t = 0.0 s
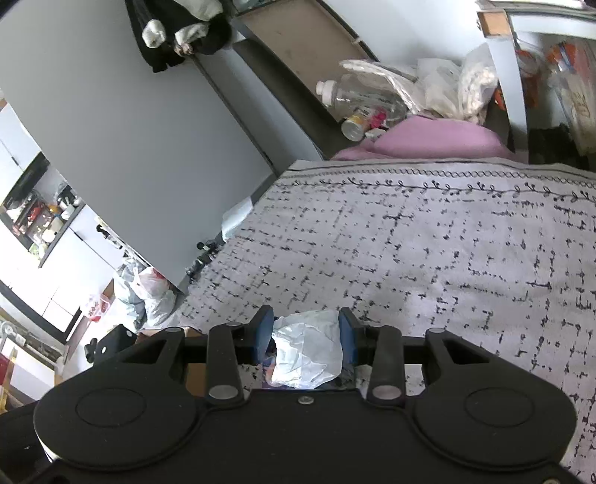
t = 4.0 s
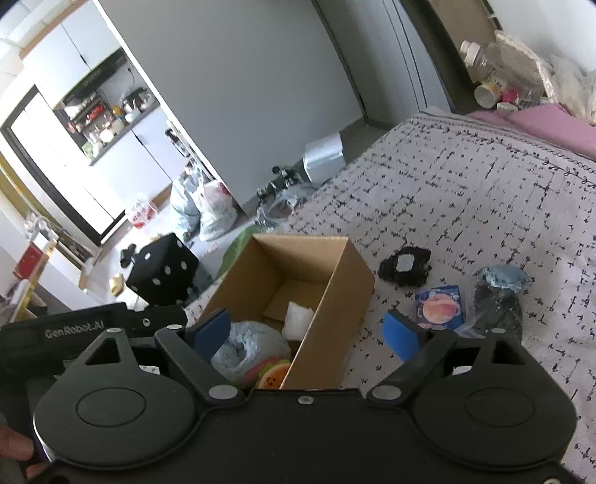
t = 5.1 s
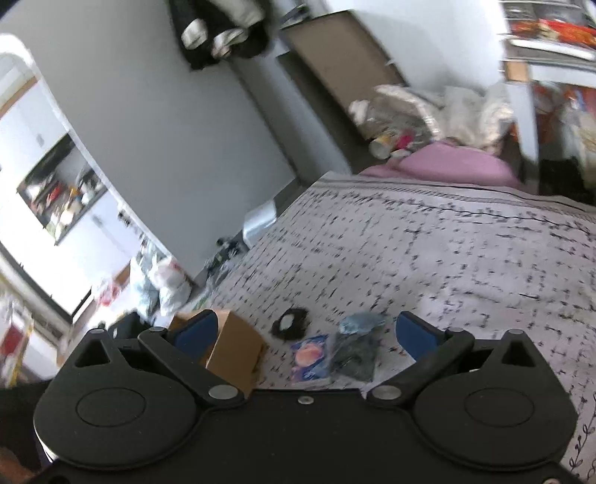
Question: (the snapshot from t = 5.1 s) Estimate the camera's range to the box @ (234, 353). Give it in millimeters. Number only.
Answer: 351

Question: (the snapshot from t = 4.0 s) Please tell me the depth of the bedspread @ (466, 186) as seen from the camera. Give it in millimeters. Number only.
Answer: 361

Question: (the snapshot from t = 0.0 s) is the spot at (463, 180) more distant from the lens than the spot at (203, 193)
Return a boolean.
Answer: false

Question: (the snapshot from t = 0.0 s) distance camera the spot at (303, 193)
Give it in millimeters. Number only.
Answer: 535

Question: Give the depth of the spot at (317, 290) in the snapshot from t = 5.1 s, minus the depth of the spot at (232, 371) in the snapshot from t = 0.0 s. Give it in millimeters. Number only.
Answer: 393

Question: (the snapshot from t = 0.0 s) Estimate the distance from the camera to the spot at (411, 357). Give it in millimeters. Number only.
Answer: 85

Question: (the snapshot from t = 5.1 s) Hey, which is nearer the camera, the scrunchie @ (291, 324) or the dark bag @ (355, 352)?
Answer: dark bag

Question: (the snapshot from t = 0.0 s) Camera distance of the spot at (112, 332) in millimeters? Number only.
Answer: 1131

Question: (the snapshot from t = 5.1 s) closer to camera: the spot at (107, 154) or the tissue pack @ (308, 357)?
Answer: tissue pack @ (308, 357)

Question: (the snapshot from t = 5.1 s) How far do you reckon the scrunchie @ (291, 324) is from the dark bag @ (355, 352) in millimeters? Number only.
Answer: 132

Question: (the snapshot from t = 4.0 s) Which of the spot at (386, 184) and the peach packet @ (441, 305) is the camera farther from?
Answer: spot at (386, 184)

